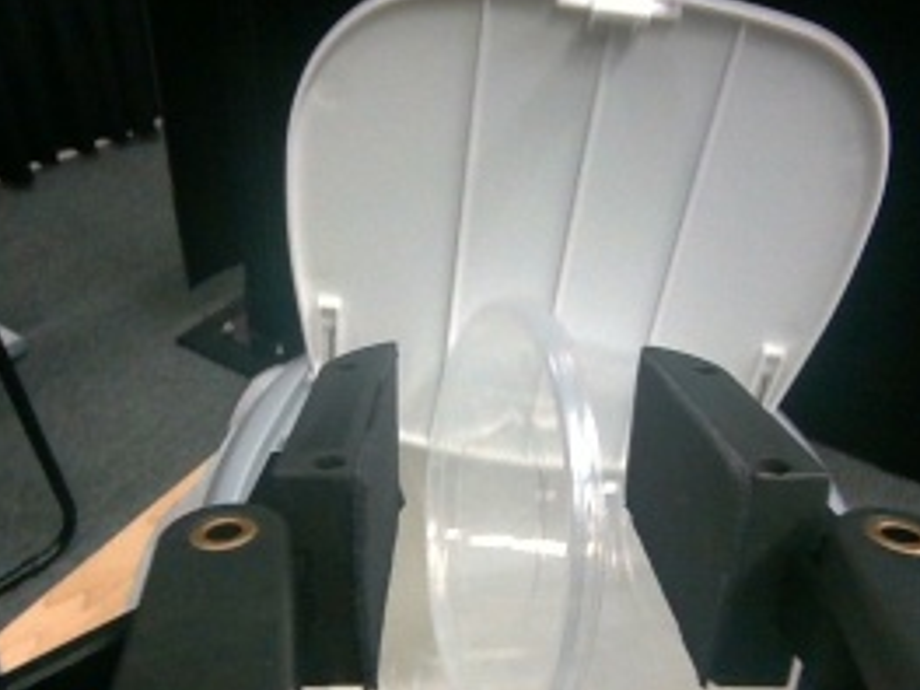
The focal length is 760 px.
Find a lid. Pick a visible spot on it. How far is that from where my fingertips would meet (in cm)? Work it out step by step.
Where the fingertips would meet: at (512, 436), depth: about 11.4 cm
Lid: at (589, 148), depth: about 20.9 cm
Ahead = object depth - fingertip depth = 20.9 - 11.4 = 9.5 cm
Right of the fingertips: about 2.9 cm
Down from the fingertips: about -7.3 cm
Straight-line distance = sqrt(ahead^2 + right^2 + down^2) = sqrt(9.5^2 + 2.9^2 + (-7.3)^2) = 12.3 cm
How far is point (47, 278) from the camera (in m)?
1.707
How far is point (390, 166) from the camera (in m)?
0.215
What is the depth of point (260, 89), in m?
1.260
